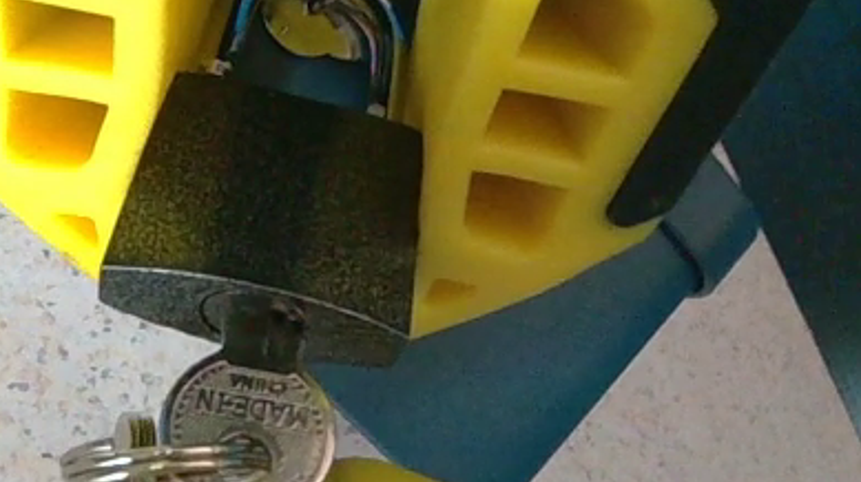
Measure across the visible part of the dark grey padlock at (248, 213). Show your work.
Actual span ≈ 2.6 cm
Endpoints: (133, 178), (414, 265)
Span in pixels = √((414 − 133)² + (265 − 178)²) = 294 px
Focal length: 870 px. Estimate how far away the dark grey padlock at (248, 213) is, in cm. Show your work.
Depth = focal length × actual span / span in pixels = 870 × 2.6 / 294 = 7.7 cm
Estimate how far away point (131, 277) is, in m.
0.074
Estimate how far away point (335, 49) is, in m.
0.095
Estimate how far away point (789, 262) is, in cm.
51.0
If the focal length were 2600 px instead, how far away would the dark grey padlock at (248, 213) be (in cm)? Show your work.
Depth = focal length × actual span / span in pixels = 2600 × 2.6 / 294 = 23.0 cm
